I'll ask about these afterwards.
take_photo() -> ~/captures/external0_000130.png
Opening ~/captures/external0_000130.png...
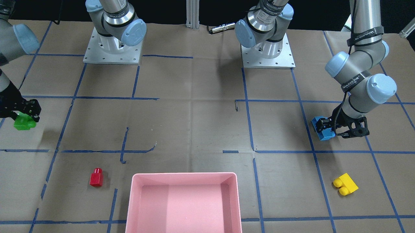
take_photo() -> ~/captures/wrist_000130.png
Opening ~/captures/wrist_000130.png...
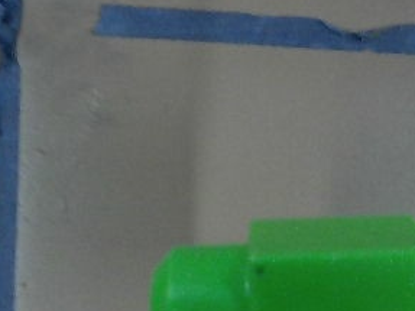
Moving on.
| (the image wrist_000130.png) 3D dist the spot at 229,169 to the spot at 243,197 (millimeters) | 10 |
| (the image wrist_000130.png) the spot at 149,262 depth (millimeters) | 227 |
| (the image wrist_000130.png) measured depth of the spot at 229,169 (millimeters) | 224 |
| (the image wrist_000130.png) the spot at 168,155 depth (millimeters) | 223 |
